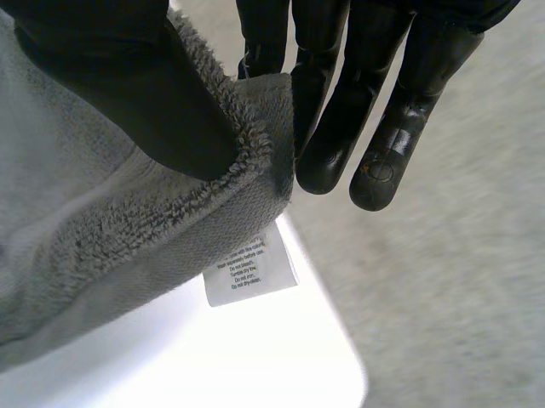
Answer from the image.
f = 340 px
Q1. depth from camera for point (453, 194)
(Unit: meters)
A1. roughly 0.601 meters

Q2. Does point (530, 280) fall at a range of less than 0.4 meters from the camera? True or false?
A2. false

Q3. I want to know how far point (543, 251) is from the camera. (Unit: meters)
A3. roughly 0.548 meters

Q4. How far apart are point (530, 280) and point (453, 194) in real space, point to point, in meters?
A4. roughly 0.187 meters

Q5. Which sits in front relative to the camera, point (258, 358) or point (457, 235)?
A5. point (258, 358)

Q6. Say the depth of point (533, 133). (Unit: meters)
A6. roughly 0.536 meters

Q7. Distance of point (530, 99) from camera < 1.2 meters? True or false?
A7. true

